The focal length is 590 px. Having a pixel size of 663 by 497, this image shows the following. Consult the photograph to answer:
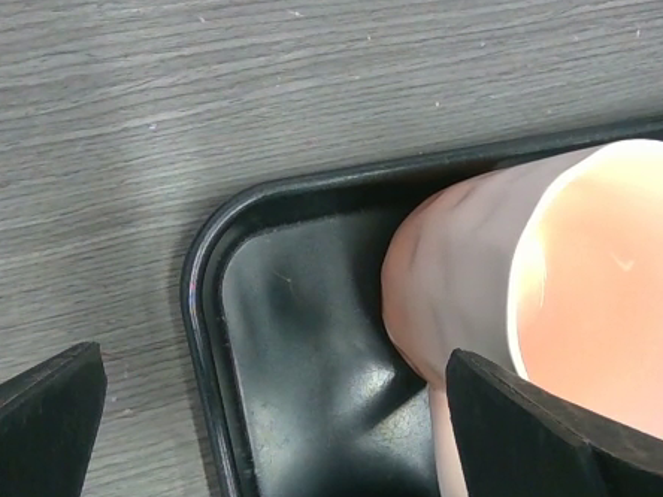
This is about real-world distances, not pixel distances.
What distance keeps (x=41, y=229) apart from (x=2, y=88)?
47 mm

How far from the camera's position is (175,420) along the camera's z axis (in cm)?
20.5

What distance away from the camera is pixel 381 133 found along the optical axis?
234 millimetres

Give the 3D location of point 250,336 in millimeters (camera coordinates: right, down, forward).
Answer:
(-30, 33, 214)

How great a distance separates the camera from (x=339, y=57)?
0.229 meters

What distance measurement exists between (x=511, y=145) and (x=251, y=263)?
0.355 ft

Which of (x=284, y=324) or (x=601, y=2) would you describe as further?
(x=601, y=2)

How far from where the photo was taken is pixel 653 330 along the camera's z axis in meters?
0.199

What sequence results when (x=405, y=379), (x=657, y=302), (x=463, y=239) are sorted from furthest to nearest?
(x=405, y=379), (x=657, y=302), (x=463, y=239)

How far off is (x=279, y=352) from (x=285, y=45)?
11.4cm

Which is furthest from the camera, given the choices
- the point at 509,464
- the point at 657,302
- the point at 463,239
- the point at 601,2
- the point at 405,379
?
the point at 601,2

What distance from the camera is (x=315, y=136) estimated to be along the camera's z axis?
0.738 ft

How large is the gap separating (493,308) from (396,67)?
0.122 m

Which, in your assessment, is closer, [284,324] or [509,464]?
[509,464]

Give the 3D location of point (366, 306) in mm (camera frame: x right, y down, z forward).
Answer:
(13, 23, 230)

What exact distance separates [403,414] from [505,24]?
0.165m

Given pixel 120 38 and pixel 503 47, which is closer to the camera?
pixel 120 38

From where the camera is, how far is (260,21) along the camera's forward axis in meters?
0.218

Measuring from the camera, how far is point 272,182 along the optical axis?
19.3cm

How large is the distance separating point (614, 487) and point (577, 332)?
0.160m

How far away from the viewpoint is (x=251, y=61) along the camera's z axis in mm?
217

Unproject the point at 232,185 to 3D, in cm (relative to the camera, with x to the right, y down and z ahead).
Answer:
(-3.6, -2.3, 21.4)

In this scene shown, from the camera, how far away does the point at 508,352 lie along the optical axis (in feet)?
0.490
